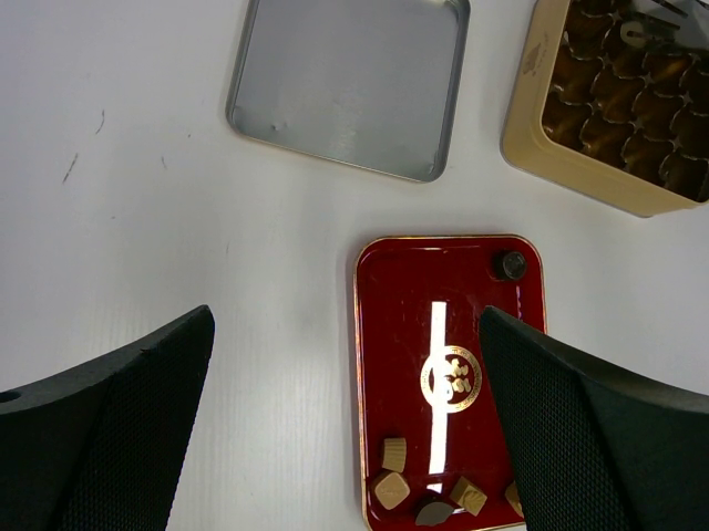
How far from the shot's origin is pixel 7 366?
0.980 ft

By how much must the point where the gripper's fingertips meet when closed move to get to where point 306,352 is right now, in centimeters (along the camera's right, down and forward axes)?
(-3.6, 4.9, 19.5)

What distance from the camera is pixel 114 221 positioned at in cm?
32.1

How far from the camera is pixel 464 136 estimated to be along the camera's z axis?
0.39 meters

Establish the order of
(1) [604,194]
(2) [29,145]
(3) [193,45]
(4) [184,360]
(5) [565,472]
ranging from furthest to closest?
(1) [604,194]
(3) [193,45]
(2) [29,145]
(4) [184,360]
(5) [565,472]

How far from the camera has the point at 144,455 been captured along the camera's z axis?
0.10m

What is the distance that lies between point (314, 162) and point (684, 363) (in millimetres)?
406

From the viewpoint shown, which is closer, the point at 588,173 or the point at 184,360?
the point at 184,360

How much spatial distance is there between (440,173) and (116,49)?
27.6 centimetres

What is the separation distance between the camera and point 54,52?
0.32m

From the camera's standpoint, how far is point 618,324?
1.345 ft

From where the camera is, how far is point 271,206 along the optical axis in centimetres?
34.7

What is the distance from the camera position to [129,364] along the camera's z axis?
96 millimetres

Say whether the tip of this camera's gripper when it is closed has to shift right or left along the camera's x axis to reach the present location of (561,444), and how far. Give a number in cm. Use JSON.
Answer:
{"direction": "right", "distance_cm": 4.8}

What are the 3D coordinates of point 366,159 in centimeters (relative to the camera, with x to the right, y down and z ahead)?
(0.9, -9.1, 36.6)

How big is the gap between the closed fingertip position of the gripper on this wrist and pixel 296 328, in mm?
201

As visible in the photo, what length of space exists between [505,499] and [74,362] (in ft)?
1.16

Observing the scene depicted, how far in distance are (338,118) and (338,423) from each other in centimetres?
24.9

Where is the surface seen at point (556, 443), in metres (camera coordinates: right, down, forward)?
(0.045, 0.039, 0.096)

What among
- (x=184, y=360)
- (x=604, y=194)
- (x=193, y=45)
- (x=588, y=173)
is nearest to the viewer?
(x=184, y=360)

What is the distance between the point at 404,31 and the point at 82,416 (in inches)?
15.60

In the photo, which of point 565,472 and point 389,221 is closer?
point 565,472

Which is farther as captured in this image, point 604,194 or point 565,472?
point 604,194

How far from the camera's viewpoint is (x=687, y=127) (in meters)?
0.39

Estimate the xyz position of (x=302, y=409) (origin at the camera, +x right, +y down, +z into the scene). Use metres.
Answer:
(-0.041, 0.111, 0.340)

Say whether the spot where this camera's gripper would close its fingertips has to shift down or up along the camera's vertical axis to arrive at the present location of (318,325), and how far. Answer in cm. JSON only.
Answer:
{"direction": "down", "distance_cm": 2.8}

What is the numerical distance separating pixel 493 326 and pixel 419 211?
246 millimetres
